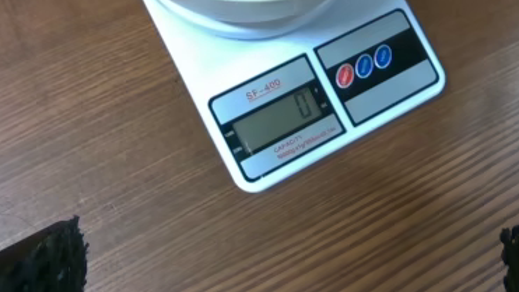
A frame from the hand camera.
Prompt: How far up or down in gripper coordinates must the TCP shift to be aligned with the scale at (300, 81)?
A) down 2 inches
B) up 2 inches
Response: A

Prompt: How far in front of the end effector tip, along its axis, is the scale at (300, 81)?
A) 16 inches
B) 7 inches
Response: B

